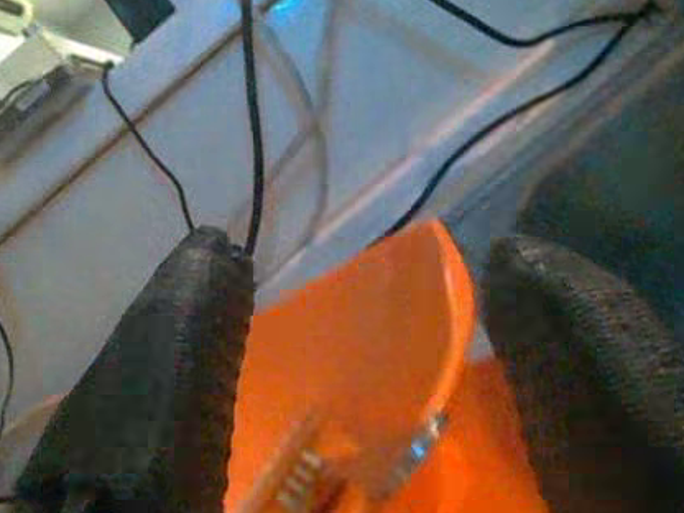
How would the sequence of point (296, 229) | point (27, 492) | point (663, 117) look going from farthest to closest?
point (296, 229) → point (663, 117) → point (27, 492)

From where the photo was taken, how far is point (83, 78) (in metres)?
0.45

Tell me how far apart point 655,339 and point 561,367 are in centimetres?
1.1

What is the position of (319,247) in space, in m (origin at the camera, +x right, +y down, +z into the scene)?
(-0.018, -0.007, 0.534)

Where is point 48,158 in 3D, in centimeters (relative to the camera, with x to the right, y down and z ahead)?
(-22.3, -7.4, 49.0)

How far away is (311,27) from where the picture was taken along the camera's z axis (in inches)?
19.22

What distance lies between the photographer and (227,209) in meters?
0.52

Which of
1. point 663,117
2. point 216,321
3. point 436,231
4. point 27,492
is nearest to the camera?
point 27,492

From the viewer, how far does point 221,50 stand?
1.578 feet

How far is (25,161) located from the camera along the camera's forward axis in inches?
19.24

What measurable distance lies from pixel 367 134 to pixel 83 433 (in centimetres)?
47.3

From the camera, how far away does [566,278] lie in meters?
0.08

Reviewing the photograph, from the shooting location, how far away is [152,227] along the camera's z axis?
51.3 centimetres

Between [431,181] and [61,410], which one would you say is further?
[431,181]

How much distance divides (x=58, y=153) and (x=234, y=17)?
169 millimetres

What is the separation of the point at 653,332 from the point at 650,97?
1.384 ft

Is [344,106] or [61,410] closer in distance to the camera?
[61,410]

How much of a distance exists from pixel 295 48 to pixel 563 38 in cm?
20.7

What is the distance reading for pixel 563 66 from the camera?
19.99 inches

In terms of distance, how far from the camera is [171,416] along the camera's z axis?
64 mm

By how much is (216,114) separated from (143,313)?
439mm

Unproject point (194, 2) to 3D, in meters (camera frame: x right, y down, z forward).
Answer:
(-0.107, -0.184, 0.466)

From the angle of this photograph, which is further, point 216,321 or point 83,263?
point 83,263
